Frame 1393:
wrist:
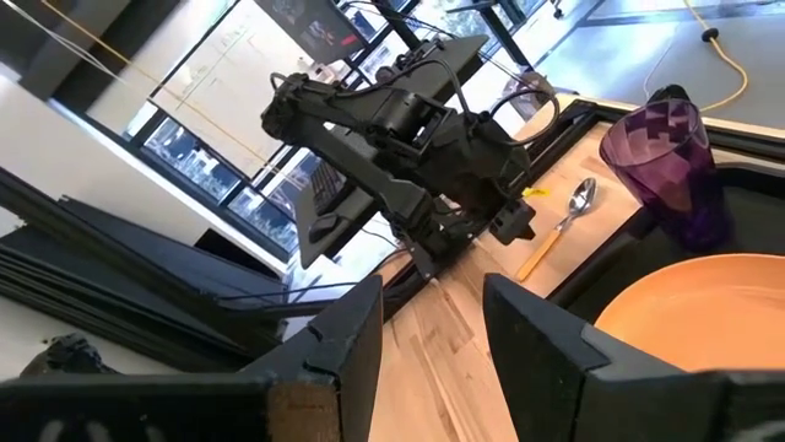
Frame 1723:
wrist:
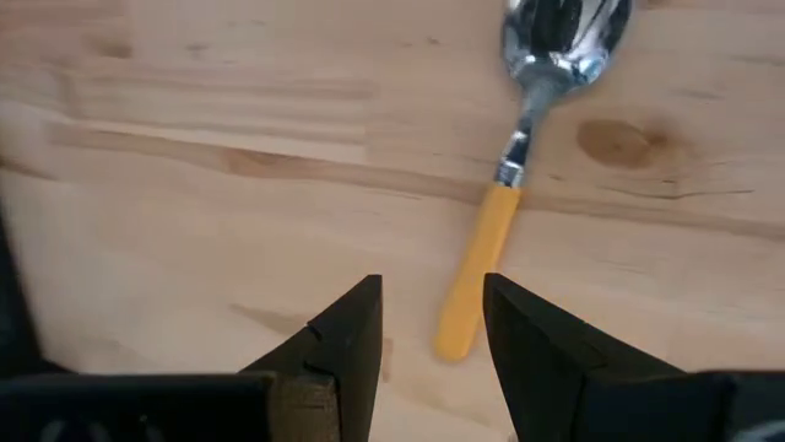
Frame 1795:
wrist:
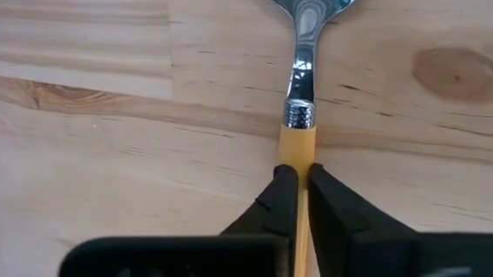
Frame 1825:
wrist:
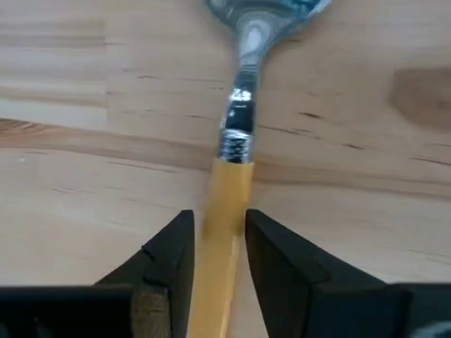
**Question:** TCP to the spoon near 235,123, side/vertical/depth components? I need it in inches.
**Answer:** Right: 0.1 inches, up: 1.4 inches, back: 0.1 inches.

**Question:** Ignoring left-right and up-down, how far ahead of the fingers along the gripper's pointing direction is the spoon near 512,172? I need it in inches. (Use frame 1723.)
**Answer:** 2.6 inches.

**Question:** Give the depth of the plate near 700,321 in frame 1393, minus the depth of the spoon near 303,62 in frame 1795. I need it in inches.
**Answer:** 12.1 inches.

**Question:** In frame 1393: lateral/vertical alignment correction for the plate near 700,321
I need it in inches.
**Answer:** Right: 11.3 inches, down: 6.9 inches.

